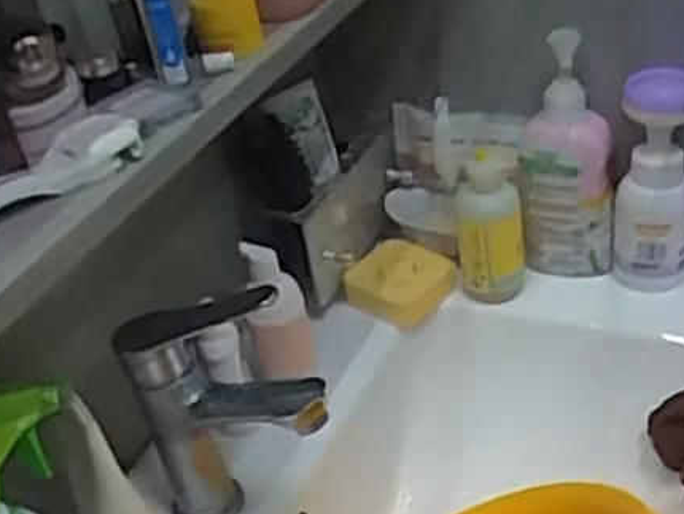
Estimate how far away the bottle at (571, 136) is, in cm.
88.1
